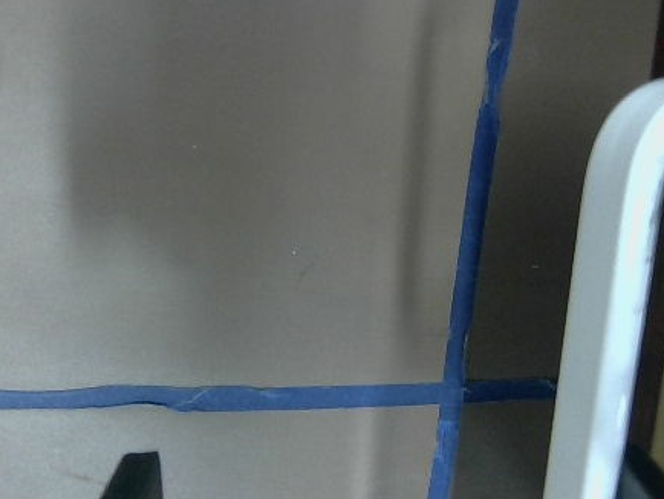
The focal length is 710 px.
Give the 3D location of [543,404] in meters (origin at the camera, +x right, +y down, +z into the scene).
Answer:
(0.096, 0.070, 0.327)

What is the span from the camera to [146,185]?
0.842 ft

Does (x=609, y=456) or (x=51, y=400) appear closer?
(x=609, y=456)

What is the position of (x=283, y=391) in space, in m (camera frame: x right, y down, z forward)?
(-0.020, 0.057, 0.292)

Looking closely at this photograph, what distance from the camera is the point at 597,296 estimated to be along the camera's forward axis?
0.522 ft

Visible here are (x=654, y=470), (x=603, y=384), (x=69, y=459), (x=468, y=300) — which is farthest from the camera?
(x=468, y=300)

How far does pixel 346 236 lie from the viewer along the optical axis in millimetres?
282

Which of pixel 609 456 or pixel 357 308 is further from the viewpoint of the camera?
pixel 357 308

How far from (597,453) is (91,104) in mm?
193

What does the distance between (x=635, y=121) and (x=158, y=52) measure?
0.528 ft

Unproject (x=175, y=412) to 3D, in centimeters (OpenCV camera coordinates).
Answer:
(-6.2, 6.4, 28.2)

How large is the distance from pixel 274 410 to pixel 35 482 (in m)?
0.095

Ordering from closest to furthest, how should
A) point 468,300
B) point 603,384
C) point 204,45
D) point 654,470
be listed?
1. point 654,470
2. point 603,384
3. point 204,45
4. point 468,300

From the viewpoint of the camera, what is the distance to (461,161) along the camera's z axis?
28.7 centimetres

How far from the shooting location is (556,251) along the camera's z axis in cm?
30.9

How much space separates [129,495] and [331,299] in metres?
0.164

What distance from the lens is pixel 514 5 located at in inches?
10.85

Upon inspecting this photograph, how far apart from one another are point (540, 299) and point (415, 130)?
96 mm

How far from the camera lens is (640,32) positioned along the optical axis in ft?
0.961

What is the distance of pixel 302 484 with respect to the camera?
305 mm

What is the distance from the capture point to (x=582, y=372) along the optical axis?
6.29 inches

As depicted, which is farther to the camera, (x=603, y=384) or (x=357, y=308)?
(x=357, y=308)
